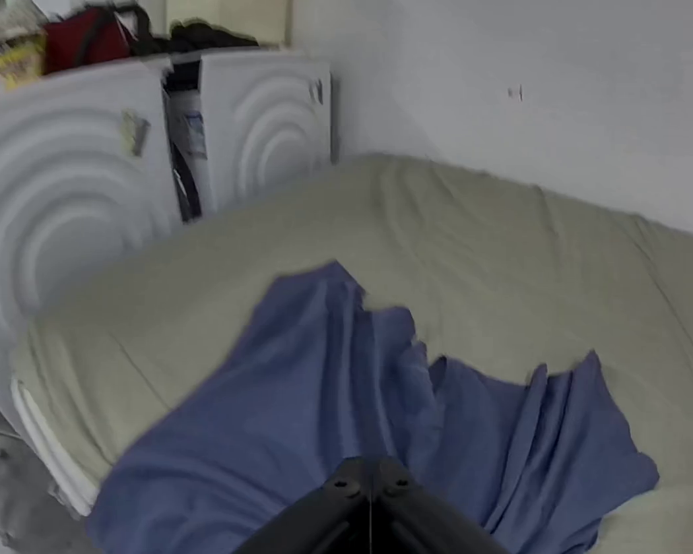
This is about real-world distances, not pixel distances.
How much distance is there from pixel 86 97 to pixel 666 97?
1348 millimetres

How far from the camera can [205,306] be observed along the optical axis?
0.42 meters

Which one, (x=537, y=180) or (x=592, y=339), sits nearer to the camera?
(x=592, y=339)

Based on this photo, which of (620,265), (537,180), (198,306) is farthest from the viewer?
(537,180)

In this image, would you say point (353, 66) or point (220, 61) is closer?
point (220, 61)

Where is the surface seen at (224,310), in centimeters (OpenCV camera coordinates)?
(-13.8, 3.7, 40.9)

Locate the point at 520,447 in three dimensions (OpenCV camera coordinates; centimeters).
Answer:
(13.3, 13.1, 24.9)

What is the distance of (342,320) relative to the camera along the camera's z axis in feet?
1.23

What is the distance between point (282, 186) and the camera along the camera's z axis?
0.74 meters

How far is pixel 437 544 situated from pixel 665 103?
4.067 ft

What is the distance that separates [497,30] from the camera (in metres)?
0.90

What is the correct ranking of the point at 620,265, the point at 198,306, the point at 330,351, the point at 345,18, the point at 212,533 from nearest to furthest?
1. the point at 212,533
2. the point at 330,351
3. the point at 198,306
4. the point at 620,265
5. the point at 345,18

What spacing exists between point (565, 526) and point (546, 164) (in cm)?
108.0

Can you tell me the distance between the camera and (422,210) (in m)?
0.65

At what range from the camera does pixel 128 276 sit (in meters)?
0.47

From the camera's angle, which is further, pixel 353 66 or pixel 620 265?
pixel 353 66

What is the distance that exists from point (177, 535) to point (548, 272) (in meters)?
0.53

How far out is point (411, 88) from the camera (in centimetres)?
111.6

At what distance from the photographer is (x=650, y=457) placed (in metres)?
0.23

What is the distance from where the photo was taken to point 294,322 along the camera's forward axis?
37.1 cm

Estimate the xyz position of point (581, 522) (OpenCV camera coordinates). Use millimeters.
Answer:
(163, 171, 190)

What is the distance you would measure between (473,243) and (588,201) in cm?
50.0

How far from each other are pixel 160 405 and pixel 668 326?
0.60 meters
